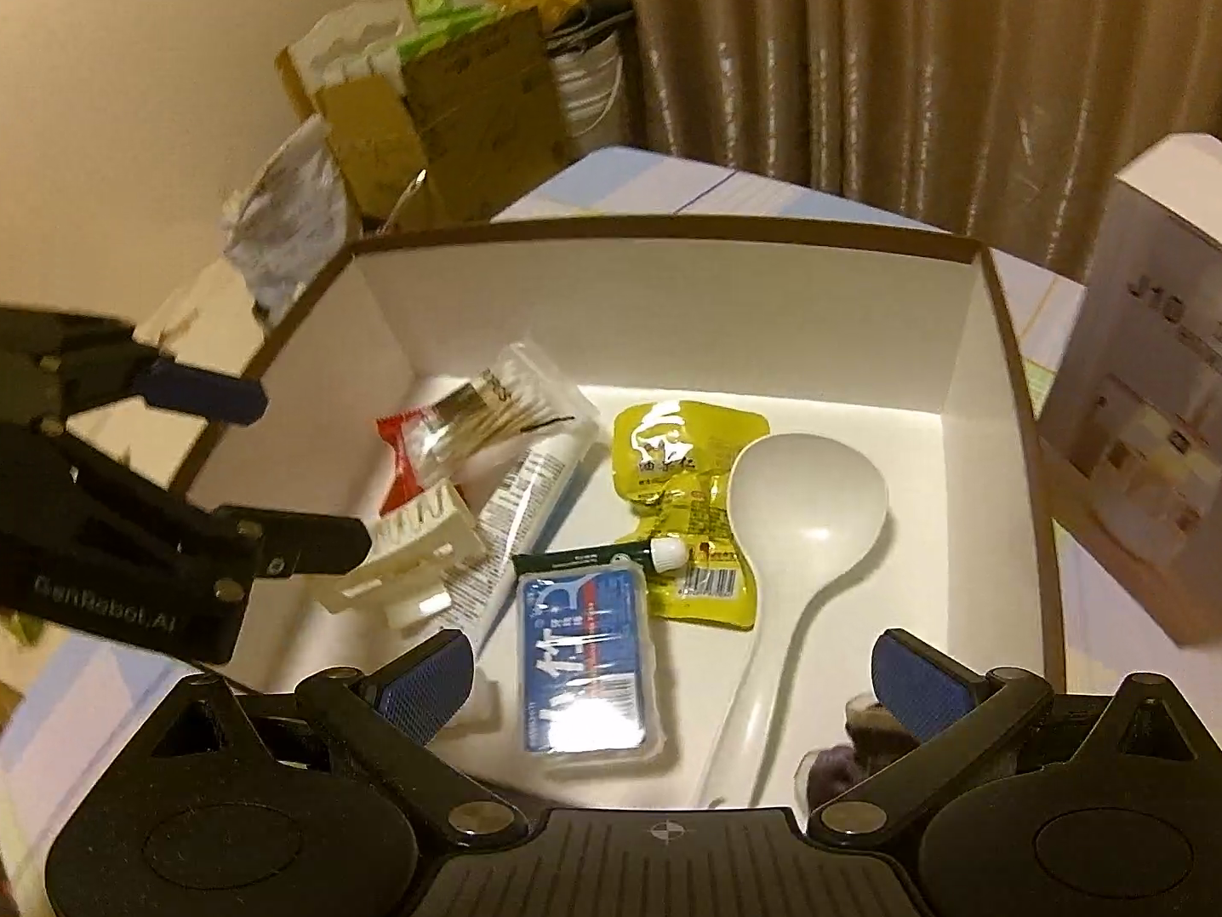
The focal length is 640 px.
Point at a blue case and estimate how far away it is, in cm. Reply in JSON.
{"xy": [585, 621], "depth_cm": 25.6}
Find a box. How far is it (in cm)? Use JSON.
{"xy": [1195, 421], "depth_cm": 18.1}
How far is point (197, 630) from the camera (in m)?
0.117
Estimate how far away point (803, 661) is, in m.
0.266
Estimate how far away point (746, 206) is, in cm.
49.1
